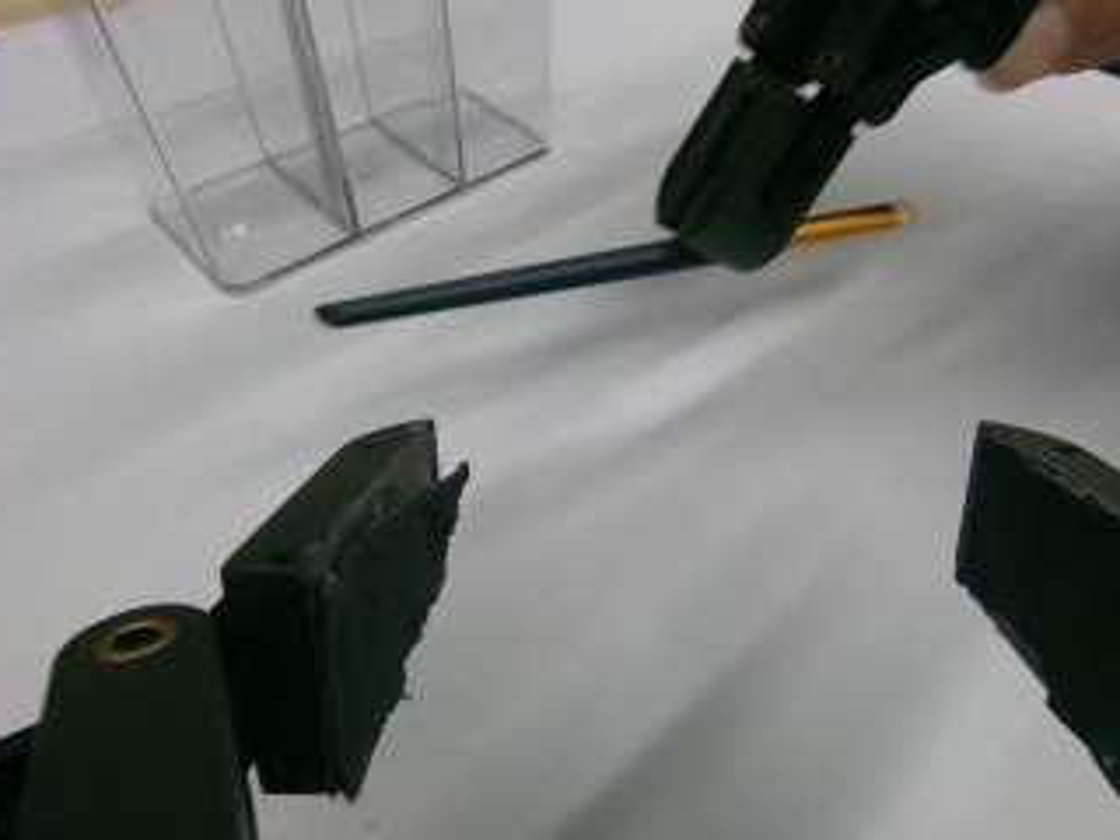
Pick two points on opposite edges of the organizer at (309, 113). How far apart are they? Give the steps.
True size ≈ 13.0 cm
Opposite edges: (124, 145), (544, 145)
Size in pixels = 544 - 124 = 420 px
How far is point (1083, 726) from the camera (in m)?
0.079
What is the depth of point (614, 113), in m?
0.306
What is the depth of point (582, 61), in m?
0.333
